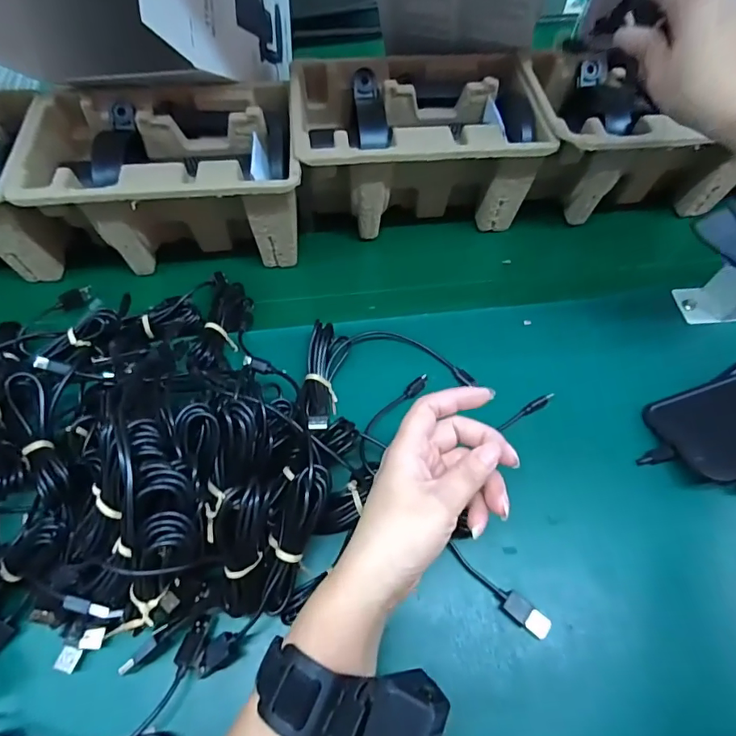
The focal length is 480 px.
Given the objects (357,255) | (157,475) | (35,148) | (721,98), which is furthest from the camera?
(357,255)

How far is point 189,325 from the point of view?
1.339 feet

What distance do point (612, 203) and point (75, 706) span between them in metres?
0.63

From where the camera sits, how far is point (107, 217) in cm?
39.5

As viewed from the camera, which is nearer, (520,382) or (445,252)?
(520,382)

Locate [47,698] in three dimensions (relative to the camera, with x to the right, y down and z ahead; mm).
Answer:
(-199, 205, 298)

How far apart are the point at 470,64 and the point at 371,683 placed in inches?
20.57

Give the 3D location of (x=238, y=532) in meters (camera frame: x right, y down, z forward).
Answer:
(-0.072, 0.092, 0.268)

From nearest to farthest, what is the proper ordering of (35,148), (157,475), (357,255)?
(157,475) < (35,148) < (357,255)

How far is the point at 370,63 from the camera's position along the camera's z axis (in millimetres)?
452

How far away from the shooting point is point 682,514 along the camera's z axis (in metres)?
0.36

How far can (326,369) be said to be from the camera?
39.7cm

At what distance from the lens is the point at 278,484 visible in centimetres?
32.9

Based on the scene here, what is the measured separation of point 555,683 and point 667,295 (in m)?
0.35

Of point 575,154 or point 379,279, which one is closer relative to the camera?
point 575,154

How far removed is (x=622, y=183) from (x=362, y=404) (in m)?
0.37

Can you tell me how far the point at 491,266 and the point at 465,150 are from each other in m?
0.14

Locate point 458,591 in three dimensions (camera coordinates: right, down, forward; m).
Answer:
(0.062, 0.152, 0.326)

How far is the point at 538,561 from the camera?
0.34 metres

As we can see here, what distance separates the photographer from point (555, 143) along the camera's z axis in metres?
0.41

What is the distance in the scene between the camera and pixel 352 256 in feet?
1.70

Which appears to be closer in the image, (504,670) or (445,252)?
(504,670)

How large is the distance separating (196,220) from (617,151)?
1.271 feet
